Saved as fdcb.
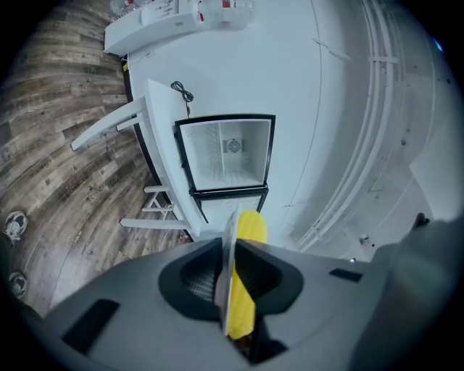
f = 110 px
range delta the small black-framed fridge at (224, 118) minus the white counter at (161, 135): 7.2 cm
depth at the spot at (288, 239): 276.6 cm
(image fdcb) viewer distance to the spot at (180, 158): 53.4 cm
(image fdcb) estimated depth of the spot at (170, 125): 42.0 cm
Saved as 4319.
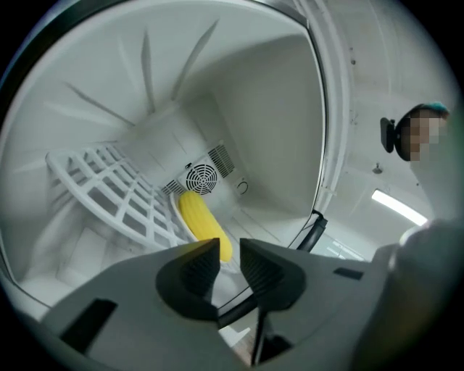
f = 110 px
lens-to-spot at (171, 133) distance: 19.3 cm
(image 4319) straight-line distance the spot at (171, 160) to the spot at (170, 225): 14.3 cm
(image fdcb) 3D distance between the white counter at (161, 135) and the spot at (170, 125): 10.1 cm
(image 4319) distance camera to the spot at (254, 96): 14.4 cm
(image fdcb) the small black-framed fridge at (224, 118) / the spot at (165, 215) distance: 144.7 cm
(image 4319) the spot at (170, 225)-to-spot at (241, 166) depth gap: 18.9 cm
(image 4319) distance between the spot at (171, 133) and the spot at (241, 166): 20.3 cm
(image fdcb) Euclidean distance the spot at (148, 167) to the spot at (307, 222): 340.7 cm
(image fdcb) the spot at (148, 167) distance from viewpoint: 114.4 cm
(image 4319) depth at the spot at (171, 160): 21.3 cm
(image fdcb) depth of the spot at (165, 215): 134.2 cm
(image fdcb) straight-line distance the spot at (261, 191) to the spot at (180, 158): 49.2 cm
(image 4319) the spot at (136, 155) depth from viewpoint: 16.7 cm
